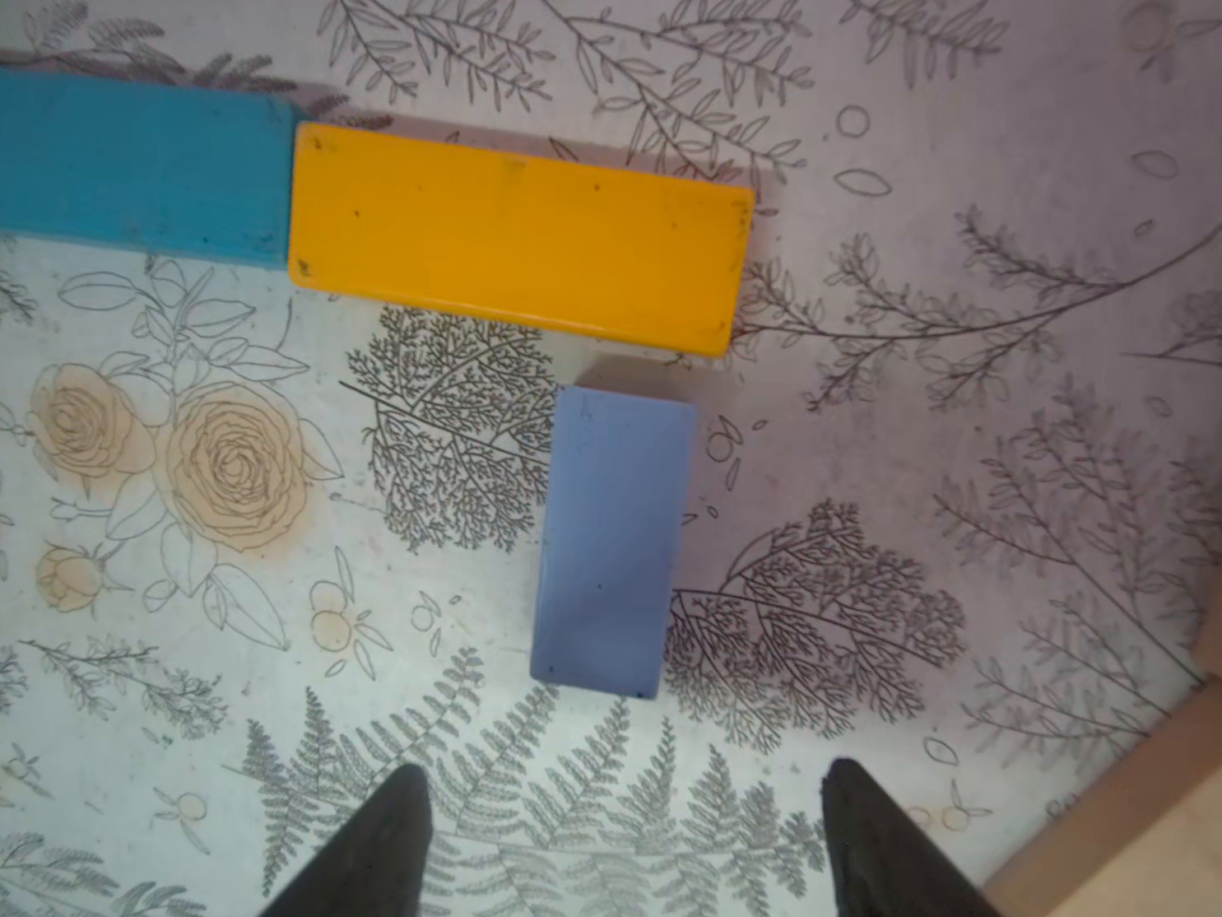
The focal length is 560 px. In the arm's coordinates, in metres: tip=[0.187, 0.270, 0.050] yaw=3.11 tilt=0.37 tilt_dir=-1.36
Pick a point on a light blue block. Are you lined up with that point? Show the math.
Light blue block: at (137, 166)
Spot straight below the gripper: (642, 687)
Error right in the picture ≈ -0.104 m
Error up in the picture ≈ 0.109 m
Picture right, in the arm's axes = (cos(yaw), sin(yaw)) = (cos(3.11), sin(3.11)) = (-1.000, 0.032)
Picture up, in the arm's axes = (-sin(yaw), cos(yaw)) = (-0.032, -1.000)
Move = error right * picture right + error up * picture up = -0.104 * (-1.000, 0.032) + 0.109 * (-0.032, -1.000) = (0.101, -0.112) m
Target = tip + move = (0.187, 0.270) + (0.101, -0.112) = (0.288, 0.158) m
Distance to move = sqrt(0.101^2 + (-0.112)^2) = 0.151 m
Lined up (within 0.02 m)? 0.151 >= 0.02, so no
